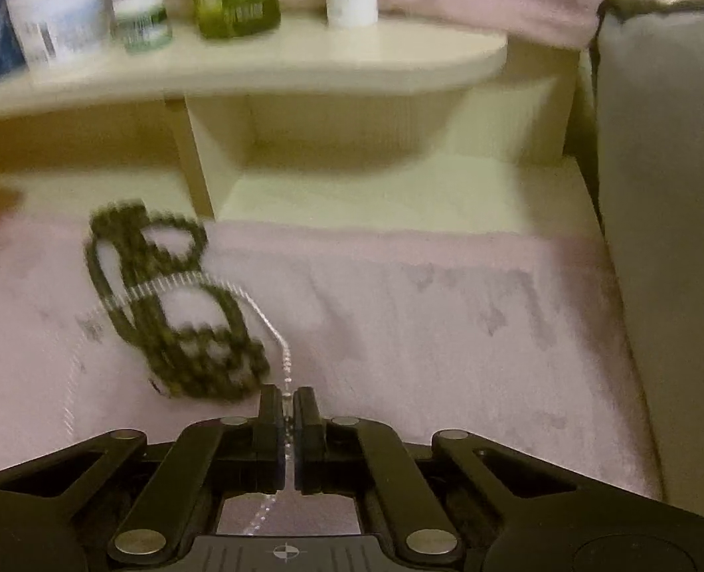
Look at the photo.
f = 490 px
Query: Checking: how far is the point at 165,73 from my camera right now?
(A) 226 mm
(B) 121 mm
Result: (A) 226 mm
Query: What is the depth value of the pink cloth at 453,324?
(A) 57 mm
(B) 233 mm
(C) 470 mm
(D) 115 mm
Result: (B) 233 mm
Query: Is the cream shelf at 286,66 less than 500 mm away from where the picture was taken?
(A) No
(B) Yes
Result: (B) Yes
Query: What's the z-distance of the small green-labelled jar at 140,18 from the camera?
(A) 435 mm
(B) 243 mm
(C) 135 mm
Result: (B) 243 mm
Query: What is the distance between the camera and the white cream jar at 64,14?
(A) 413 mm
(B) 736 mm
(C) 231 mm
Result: (C) 231 mm
